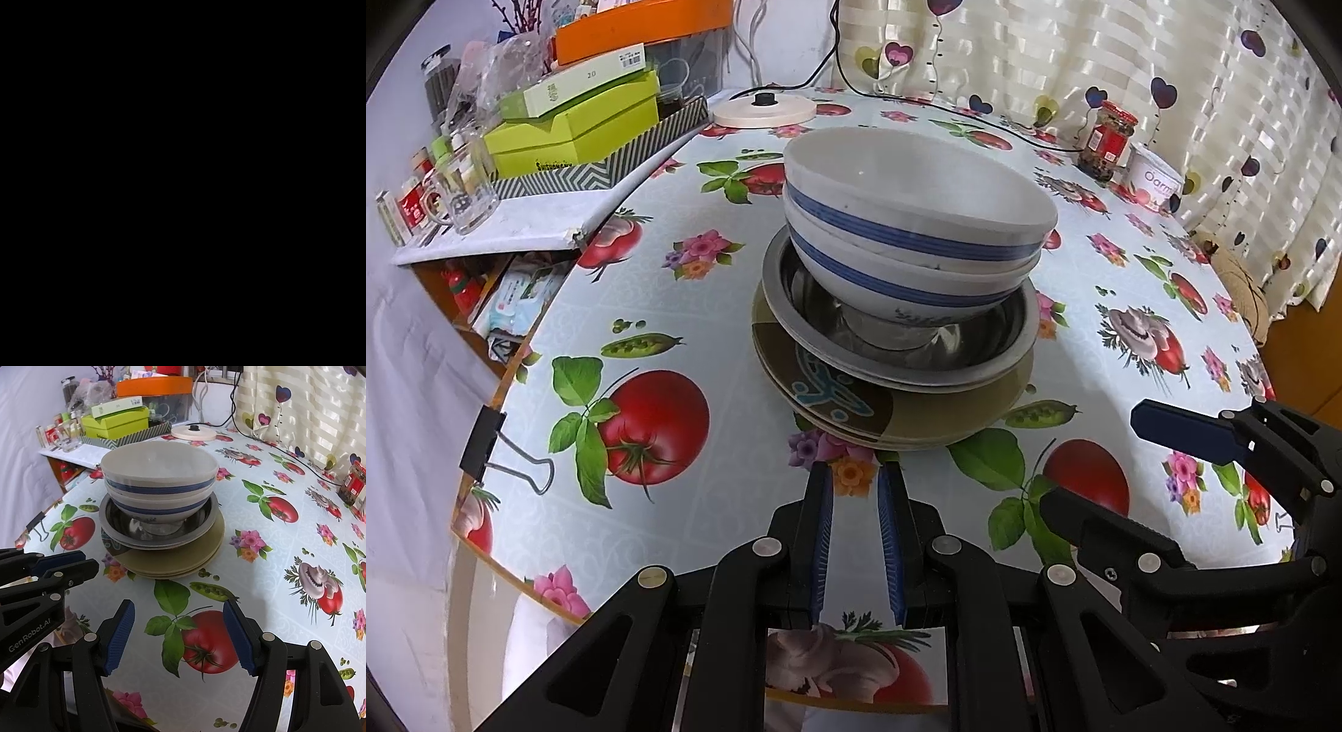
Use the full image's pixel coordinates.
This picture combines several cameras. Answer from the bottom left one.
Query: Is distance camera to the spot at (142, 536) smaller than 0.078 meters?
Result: no
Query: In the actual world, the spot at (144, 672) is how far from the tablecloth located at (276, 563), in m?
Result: 0.205 meters
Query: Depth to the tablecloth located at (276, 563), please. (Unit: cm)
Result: 20.8 centimeters
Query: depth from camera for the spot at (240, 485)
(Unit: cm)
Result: 30.2 centimeters
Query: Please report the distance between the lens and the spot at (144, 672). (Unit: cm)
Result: 13.5 centimeters
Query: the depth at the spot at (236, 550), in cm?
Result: 21.8 centimeters
